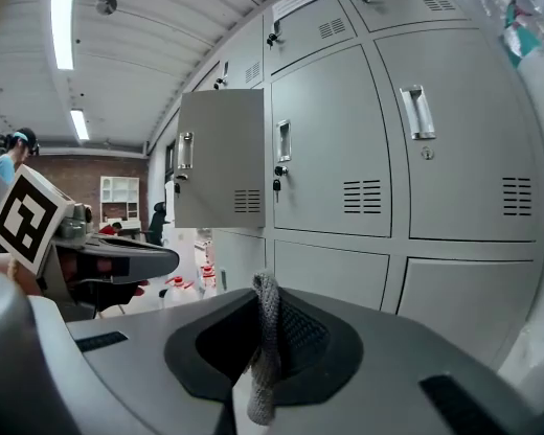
Question: From the camera's point of view, is the surface at x=171, y=100 more than 4000 millimetres away?
Answer: nope

Question: From the camera's point of view, is the surface at x=193, y=227 more than 200 millimetres away?
Answer: yep

Question: From the camera's point of view, is the surface at x=295, y=126 more than 200 millimetres away?
Answer: yep

Question: From the camera's point of view, is the surface at x=204, y=311 more than 30 millimetres away?
Answer: yep

Question: From the camera's point of view, is the surface at x=313, y=120 more than 670 millimetres away?
Answer: nope

Question: From the camera's point of view, is the surface at x=256, y=251 more than 900 millimetres away?
Answer: nope

Question: Can you tell how far the surface at x=217, y=161 is from the camera? Report lengths in mm. Number only.
Answer: 400

Question: In three-dimensional space, how far apart are the surface at x=193, y=227 and the surface at x=217, y=161? Report lengths in mm. Number only.
Answer: 190

